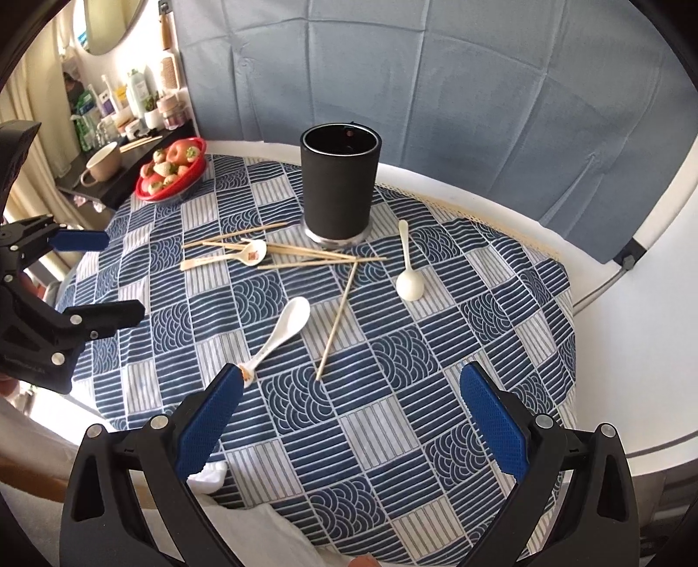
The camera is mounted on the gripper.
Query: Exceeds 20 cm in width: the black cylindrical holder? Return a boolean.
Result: false
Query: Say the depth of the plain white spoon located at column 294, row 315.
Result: 33 cm
